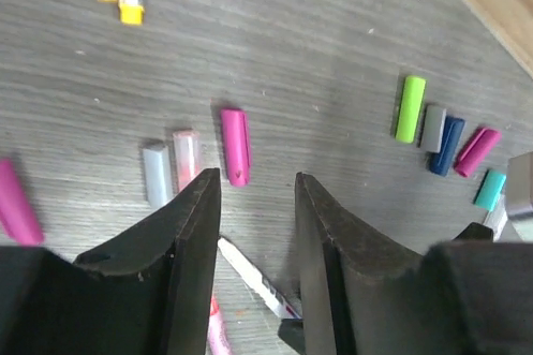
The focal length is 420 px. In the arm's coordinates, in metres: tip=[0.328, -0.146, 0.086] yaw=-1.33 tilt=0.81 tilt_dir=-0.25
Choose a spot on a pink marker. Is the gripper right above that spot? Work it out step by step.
Pink marker: pixel (487, 136)
Going straight down, the gripper lands at: (198, 143)
Error right in the image ≈ 0.215 m
Error up in the image ≈ -0.015 m
Image right, in the arm's axes = (cos(yaw), sin(yaw)) = (cos(-1.33), sin(-1.33)) = (0.238, -0.971)
Image up, in the arm's axes = (-sin(yaw), cos(yaw)) = (0.971, 0.238)
Move = error right × image right + error up × image up = 0.215 × (0.238, -0.971) + (-0.015) × (0.971, 0.238) = (0.037, -0.212) m
Goal = tip + move = (0.328, -0.146) + (0.037, -0.212) = (0.365, -0.358) m
Length of the move = √(0.037² + (-0.212)²) = 0.215 m
Lined up (within 0.02 m)? 0.215 ≥ 0.02, so no
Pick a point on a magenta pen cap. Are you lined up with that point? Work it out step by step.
Magenta pen cap: pixel (0, 185)
Going straight down, the gripper lands at: (198, 143)
Error right in the image ≈ -0.085 m
Error up in the image ≈ -0.011 m
Image right, in the arm's axes = (cos(yaw), sin(yaw)) = (cos(-1.33), sin(-1.33)) = (0.238, -0.971)
Image up, in the arm's axes = (-sin(yaw), cos(yaw)) = (0.971, 0.238)
Move = error right × image right + error up × image up = -0.085 × (0.238, -0.971) + (-0.011) × (0.971, 0.238) = (-0.031, 0.080) m
Goal = tip + move = (0.328, -0.146) + (-0.031, 0.080) = (0.297, -0.066) m
Length of the move = √((-0.031)² + 0.080²) = 0.086 m
Lined up (within 0.02 m)? 0.086 ≥ 0.02, so no
